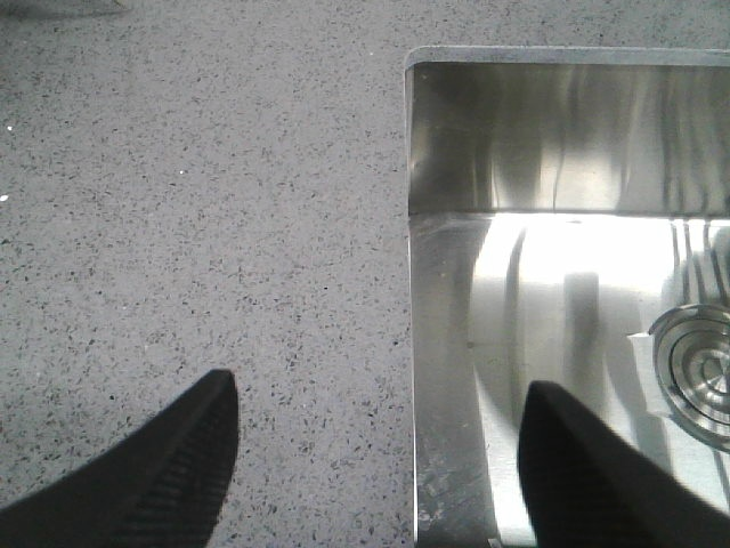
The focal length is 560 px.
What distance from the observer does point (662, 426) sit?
0.474 m

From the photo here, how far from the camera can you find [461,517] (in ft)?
1.451

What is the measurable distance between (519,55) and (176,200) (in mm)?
256

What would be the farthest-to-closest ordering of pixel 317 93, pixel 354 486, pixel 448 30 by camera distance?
pixel 448 30, pixel 317 93, pixel 354 486

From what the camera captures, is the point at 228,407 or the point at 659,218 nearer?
the point at 228,407

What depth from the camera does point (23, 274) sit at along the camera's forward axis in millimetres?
311

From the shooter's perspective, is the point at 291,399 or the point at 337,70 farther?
the point at 337,70

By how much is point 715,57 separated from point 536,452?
40.8cm

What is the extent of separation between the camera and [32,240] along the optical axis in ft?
1.055

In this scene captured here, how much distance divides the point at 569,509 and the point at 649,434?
447mm

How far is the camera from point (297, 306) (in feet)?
0.984

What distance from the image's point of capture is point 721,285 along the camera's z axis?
1.771ft

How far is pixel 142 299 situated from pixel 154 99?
0.146 meters

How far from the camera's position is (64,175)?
1.128ft

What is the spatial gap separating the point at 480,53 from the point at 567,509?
36.2 cm

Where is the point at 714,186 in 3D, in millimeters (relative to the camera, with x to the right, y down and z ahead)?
(340, -58, 528)

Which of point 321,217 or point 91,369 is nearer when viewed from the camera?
point 91,369

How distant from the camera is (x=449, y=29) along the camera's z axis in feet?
1.343

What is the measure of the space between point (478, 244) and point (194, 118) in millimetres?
298

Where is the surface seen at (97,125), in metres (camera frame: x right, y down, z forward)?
(-0.163, -0.079, 0.364)

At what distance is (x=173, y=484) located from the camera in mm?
85

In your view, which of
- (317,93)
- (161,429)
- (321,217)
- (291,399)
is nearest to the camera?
(161,429)

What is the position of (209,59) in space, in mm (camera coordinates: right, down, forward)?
(-99, -131, 394)
